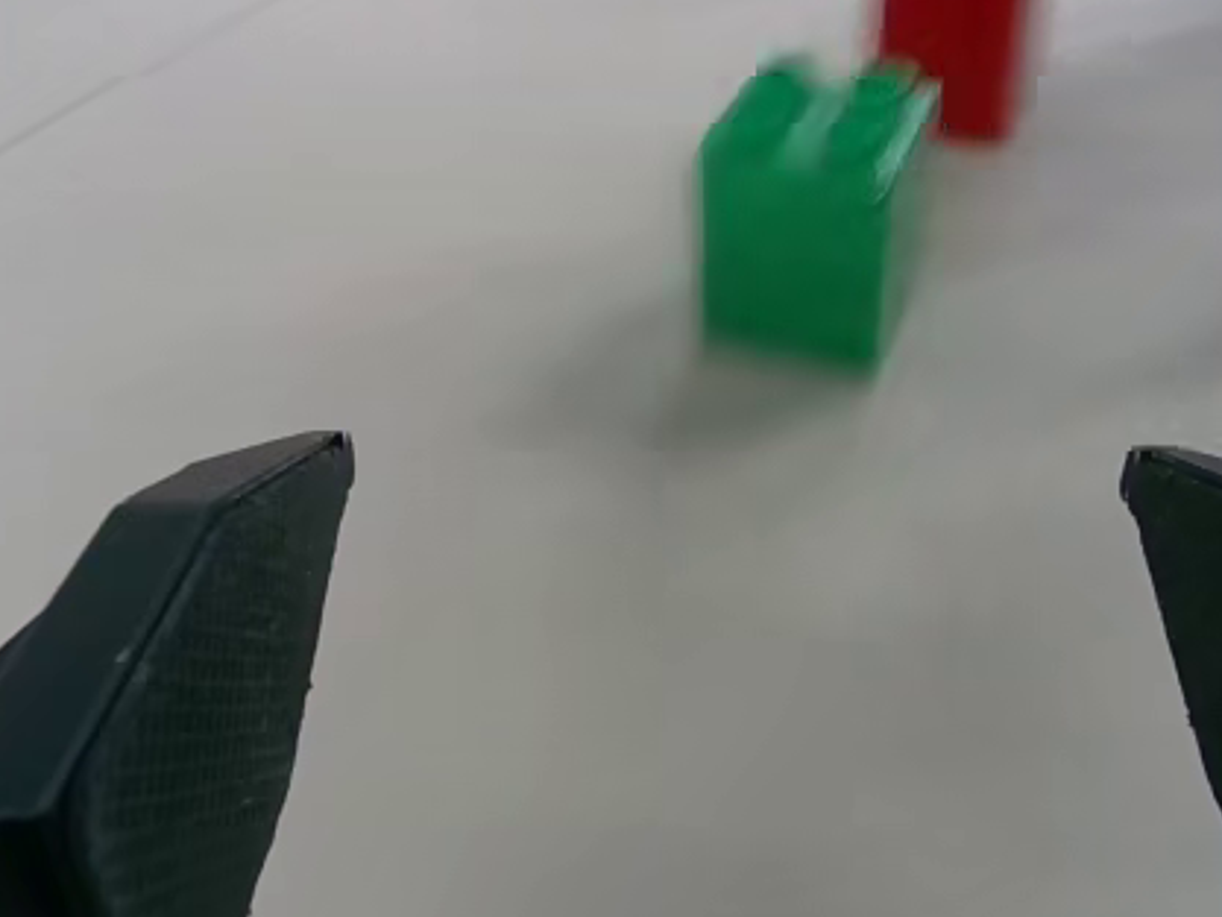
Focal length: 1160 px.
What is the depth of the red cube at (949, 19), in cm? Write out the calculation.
Physical size ~ 3.6 cm
Opposite edges: (877, 5), (1032, 37)
Size in pixels = sqrt((1032 - 877)**2 + (37 - 5)**2) = 158 px
Distance = focal length * physical size / size in pixels = 1160 * 3.6 / 158 = 26.4 cm
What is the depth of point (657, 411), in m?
0.203
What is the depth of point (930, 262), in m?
0.236
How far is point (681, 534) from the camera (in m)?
0.177
